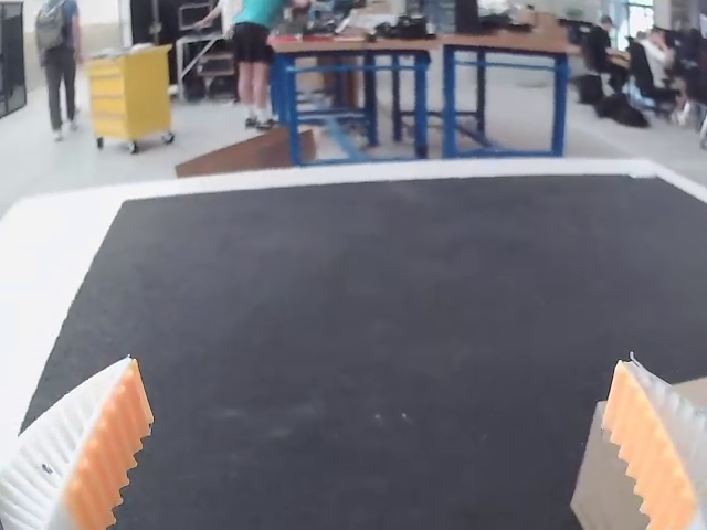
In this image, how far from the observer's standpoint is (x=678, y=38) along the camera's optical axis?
15.668ft

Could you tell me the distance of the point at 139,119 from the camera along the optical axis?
13.411ft

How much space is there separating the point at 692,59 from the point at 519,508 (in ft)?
18.746

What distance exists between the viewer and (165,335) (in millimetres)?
529

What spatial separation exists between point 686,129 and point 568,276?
5430 mm

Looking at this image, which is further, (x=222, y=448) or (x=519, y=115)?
(x=519, y=115)

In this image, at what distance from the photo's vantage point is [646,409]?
0.351 ft

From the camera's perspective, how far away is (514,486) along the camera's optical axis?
1.188 feet

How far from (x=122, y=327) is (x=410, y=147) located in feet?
11.530

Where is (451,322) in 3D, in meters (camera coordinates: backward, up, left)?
(-0.559, -0.043, -0.065)

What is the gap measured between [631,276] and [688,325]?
0.121m

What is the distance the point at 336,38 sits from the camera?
2.669 metres

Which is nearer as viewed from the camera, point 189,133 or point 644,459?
point 644,459

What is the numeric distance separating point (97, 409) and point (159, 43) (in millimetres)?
7186

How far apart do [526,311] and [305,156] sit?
2.639 m

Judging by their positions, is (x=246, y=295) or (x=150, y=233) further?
(x=150, y=233)

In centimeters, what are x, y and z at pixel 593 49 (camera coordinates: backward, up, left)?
(-592.4, 250.3, -234.6)

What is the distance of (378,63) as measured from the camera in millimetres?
3079

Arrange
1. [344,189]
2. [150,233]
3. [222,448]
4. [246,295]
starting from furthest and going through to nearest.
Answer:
[344,189] > [150,233] > [246,295] > [222,448]

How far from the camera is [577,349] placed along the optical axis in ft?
1.686

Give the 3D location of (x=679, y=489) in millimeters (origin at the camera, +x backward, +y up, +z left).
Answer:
(-87, -37, -51)

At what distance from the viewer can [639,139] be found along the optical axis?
14.863 feet

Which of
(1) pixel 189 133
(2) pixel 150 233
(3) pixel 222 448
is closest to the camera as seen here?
(3) pixel 222 448
